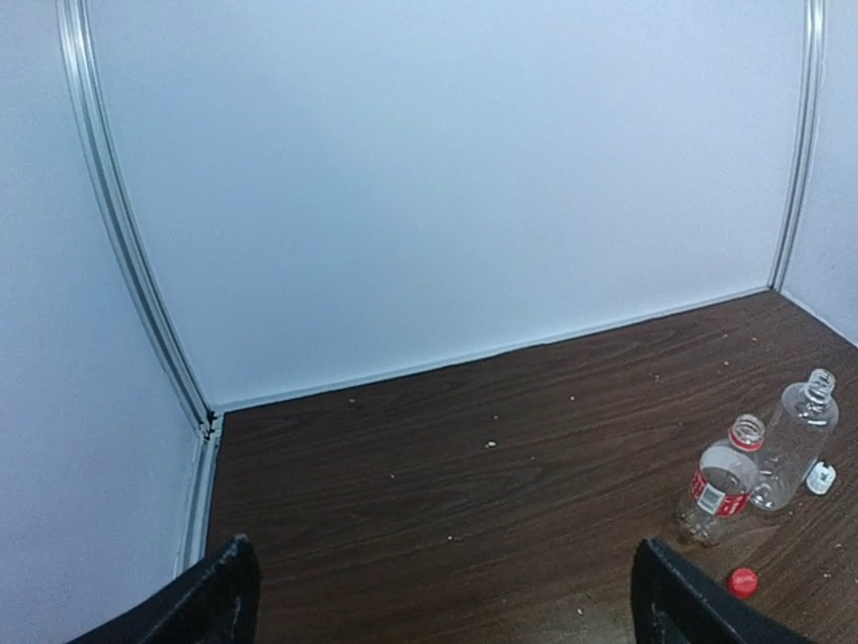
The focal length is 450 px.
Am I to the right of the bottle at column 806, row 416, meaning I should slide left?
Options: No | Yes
No
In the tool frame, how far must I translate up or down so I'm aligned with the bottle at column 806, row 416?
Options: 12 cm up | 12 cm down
12 cm down
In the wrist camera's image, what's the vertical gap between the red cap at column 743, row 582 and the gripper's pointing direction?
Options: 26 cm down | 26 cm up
26 cm down
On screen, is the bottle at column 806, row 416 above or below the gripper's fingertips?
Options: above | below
above
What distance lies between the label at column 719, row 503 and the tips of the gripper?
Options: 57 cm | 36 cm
36 cm
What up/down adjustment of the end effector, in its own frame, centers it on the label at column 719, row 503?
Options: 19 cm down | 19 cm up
19 cm down
